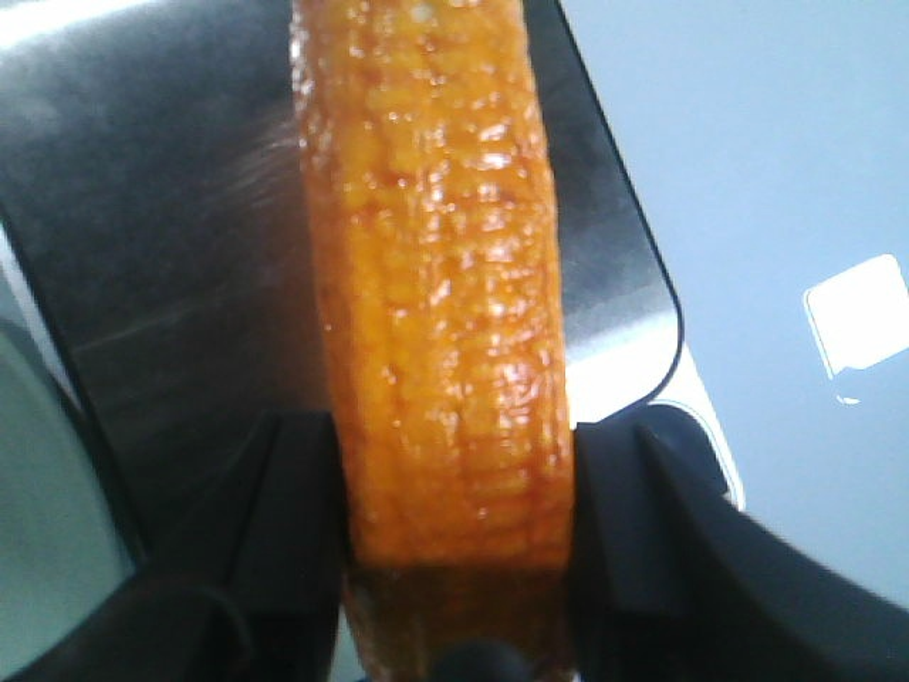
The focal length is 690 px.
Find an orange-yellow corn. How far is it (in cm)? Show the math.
Position in the image: (431, 198)
Endpoints: (318, 293), (559, 272)
Size in pixels = √((559 − 318)² + (293 − 272)²) = 242 px
Real size ≈ 3.4 cm
Distance from the camera = focal length × real size ÷ size in pixels = 690 × 3.4 ÷ 242 = 9.7 cm
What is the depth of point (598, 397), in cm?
17.4
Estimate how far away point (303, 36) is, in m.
0.101
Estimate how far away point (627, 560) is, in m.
0.085
